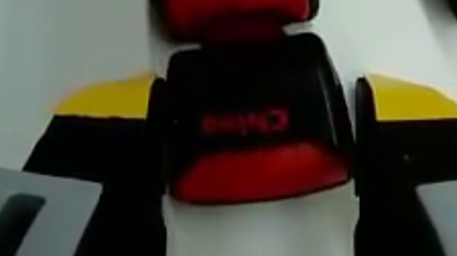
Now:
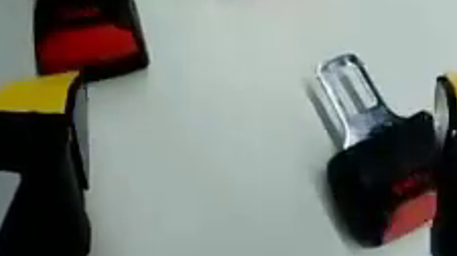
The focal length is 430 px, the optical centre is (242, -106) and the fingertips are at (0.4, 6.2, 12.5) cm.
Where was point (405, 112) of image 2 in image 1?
out of view
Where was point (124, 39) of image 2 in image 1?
[329, 166]
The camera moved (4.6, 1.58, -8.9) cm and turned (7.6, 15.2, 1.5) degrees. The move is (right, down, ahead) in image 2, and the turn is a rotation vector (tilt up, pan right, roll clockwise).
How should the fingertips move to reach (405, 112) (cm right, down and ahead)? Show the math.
Same point in image 1: out of view, so can't triangulate
Depth by eye ~ 16.5 cm
Right of the camera ~ 7.3 cm
Down from the camera ~ 9.8 cm
From the fingertips = (right, down, depth) - fingertips = (7.3, 9.8, 16.5) - (0.4, 6.2, 12.5) = (6.9, 3.6, 4.0) cm
Would closing now pinch that exact spot? no
